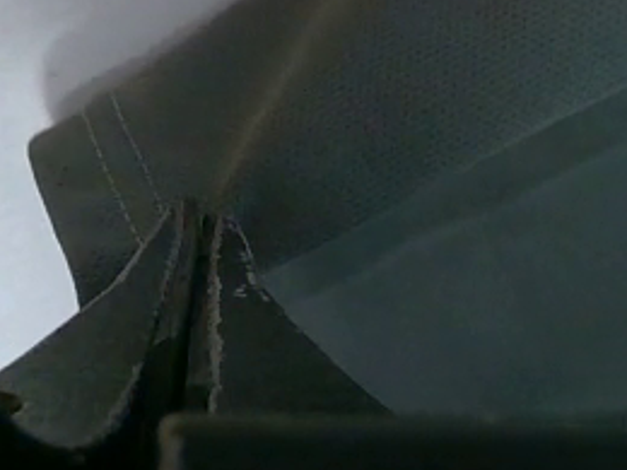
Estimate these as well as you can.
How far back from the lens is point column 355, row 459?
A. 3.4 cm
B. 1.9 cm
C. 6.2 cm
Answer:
A
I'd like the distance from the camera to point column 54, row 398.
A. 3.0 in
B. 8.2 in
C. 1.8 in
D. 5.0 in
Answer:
A
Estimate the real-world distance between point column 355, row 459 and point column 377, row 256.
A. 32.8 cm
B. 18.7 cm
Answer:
B
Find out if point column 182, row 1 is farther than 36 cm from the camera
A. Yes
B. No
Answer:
B
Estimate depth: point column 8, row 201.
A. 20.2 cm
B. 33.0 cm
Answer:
A
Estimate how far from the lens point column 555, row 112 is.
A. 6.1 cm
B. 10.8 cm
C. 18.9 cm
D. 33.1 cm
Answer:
C
